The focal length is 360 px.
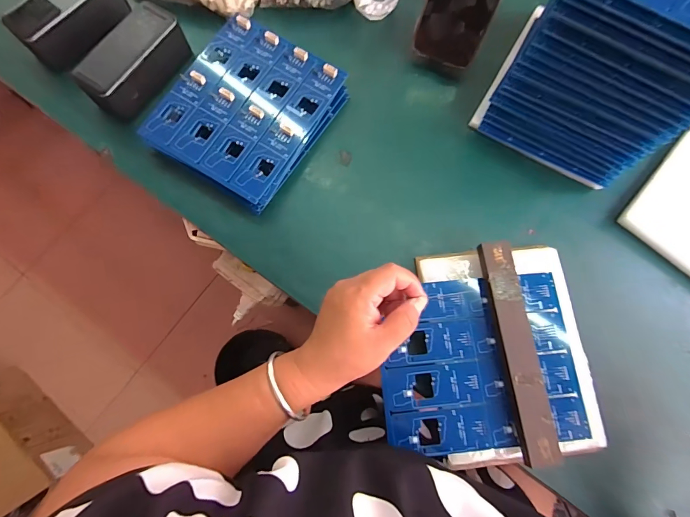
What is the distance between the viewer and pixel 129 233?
4.505 ft

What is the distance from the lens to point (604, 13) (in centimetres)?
30.3

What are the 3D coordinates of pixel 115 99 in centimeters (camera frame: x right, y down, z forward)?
(-26.6, -18.4, 42.2)

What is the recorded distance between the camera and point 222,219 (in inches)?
16.63

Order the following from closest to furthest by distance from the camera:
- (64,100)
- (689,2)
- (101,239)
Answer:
(689,2)
(64,100)
(101,239)

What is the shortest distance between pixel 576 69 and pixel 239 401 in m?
0.43

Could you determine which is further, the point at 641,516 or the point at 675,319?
the point at 675,319

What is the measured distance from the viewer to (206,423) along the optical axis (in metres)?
0.28

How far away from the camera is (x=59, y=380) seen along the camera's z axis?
1216 millimetres

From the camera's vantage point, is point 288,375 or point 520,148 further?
point 520,148

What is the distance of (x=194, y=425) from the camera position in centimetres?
28.4

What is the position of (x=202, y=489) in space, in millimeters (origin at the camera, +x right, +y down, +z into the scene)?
(-82, 133, 210)

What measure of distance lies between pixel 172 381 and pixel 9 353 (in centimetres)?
55.9

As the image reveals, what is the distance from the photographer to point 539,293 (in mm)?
380

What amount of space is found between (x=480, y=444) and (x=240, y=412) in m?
0.22

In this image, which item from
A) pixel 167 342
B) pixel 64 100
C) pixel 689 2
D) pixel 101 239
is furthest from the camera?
pixel 101 239

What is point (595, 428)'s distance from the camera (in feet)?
1.14

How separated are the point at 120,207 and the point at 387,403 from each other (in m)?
1.37

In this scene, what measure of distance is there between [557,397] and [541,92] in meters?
0.31

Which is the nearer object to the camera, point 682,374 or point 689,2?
point 689,2

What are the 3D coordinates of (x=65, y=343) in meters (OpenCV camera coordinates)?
(-0.955, 0.291, 1.248)

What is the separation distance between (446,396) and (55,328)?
141.1cm

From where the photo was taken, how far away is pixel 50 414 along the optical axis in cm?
103.4
